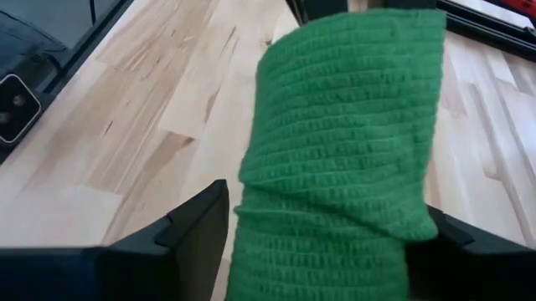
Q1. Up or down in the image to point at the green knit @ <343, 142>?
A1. up

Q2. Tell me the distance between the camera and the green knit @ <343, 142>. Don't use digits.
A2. six centimetres

